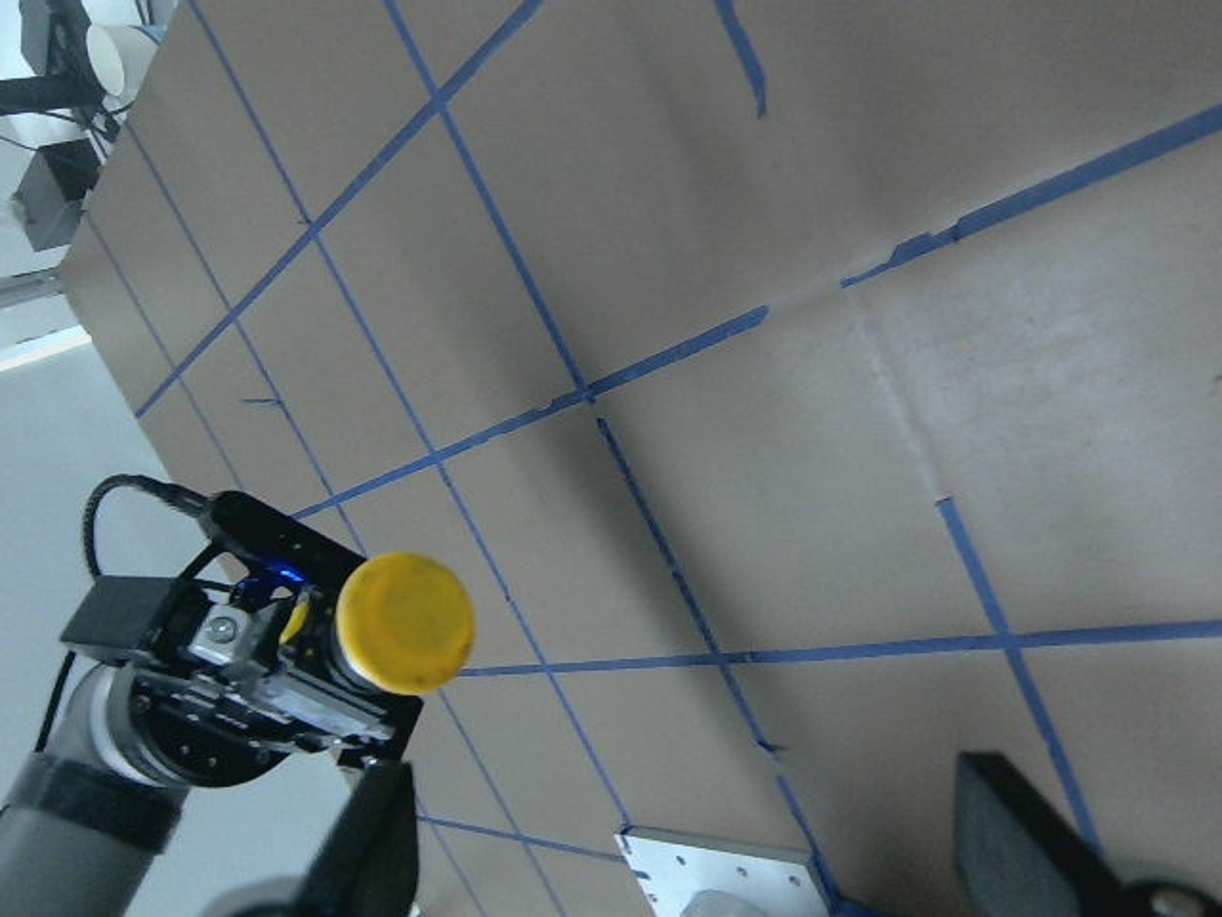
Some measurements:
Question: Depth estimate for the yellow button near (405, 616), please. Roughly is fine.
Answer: 34 centimetres

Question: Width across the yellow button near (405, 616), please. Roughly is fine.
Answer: 5 centimetres

